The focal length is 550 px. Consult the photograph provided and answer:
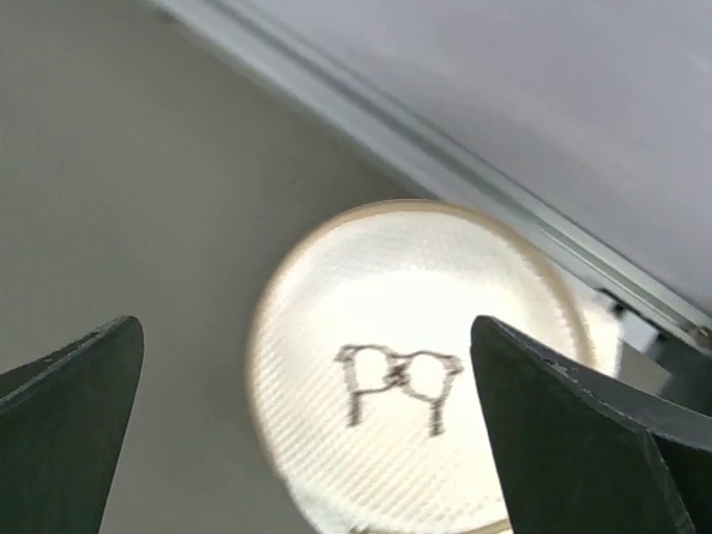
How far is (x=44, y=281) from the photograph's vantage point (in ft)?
1.117

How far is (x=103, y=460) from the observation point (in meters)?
0.119

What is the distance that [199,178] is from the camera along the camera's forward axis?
1.148 ft

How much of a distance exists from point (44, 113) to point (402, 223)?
266mm

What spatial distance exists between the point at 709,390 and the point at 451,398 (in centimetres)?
17.6

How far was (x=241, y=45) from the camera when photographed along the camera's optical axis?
1.234ft

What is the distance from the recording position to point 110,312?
0.337 metres

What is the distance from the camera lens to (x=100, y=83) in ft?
1.188

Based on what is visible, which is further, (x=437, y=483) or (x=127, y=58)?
(x=127, y=58)

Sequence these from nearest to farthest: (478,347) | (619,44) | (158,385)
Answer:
(478,347), (619,44), (158,385)

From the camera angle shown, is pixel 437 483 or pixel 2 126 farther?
pixel 2 126

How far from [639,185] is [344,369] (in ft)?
0.589

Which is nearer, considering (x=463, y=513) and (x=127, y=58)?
(x=463, y=513)

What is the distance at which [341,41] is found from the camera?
1.177ft

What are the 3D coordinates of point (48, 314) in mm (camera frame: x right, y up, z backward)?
(-195, -31, -337)

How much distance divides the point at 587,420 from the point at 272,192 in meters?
0.282

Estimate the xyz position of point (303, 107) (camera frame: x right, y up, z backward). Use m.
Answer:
(-0.034, 0.104, -0.358)

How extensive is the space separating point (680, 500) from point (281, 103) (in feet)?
1.086

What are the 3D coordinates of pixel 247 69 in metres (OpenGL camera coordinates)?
(-0.073, 0.132, -0.362)

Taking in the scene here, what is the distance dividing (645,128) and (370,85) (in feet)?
0.606

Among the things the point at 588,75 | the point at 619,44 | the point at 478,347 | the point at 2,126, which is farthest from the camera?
the point at 2,126

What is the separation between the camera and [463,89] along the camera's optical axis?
318 millimetres

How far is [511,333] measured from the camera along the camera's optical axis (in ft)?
0.423
